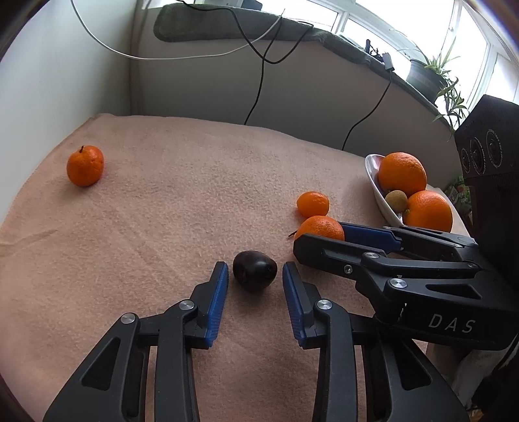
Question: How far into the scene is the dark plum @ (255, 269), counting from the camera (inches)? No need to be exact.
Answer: Approx. 4 inches

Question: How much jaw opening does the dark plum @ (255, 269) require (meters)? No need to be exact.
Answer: Approx. 0.03 meters

